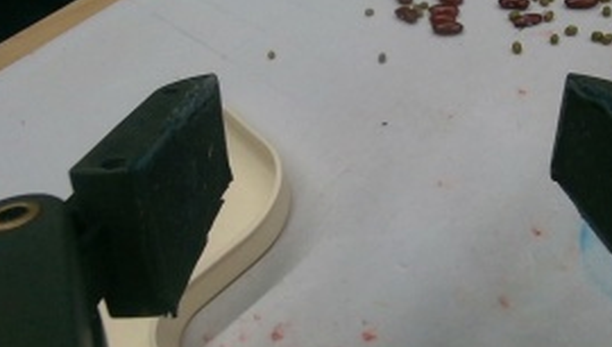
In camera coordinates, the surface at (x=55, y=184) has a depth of 26.8 cm.
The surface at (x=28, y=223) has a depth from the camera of 7.4 cm.
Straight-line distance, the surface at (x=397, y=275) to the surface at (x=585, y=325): 6.2 cm.
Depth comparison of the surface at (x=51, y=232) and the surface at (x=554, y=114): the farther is the surface at (x=554, y=114).
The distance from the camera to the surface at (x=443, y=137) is 20.8 cm.
